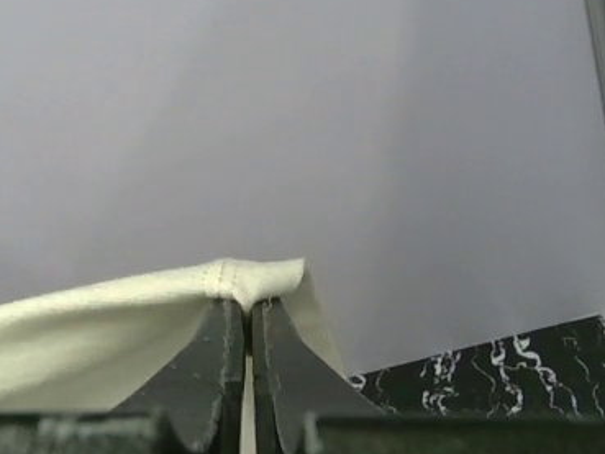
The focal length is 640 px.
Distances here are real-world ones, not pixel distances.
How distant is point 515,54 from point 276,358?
0.769 metres

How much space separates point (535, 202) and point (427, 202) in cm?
14.5

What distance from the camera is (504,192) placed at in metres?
0.882

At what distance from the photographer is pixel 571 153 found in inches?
33.54

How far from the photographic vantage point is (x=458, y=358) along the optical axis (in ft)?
3.284

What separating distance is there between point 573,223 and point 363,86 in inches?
13.99

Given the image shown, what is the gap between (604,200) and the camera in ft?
2.912

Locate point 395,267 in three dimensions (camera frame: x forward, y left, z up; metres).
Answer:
(0.944, -0.134, -0.059)

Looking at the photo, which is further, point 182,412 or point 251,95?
point 251,95

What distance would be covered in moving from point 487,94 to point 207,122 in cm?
35.4

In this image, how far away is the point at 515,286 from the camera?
3.153ft

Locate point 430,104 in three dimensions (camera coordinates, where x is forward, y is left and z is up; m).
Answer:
(0.818, -0.159, 0.155)

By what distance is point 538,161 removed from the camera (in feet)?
2.818

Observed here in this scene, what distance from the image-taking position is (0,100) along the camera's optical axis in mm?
811

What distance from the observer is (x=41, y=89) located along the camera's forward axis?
80.4 centimetres

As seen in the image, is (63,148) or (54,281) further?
(54,281)

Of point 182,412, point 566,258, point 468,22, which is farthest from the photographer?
point 566,258

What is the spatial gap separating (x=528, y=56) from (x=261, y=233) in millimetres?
414

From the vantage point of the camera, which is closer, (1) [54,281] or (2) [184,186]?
(2) [184,186]

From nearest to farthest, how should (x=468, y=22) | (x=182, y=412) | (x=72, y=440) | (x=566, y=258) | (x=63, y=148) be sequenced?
(x=72, y=440) < (x=182, y=412) < (x=468, y=22) < (x=63, y=148) < (x=566, y=258)

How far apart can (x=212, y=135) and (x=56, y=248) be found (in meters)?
0.303

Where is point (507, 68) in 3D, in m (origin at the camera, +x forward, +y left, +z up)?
(0.795, -0.248, 0.194)

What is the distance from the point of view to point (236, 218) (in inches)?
35.57
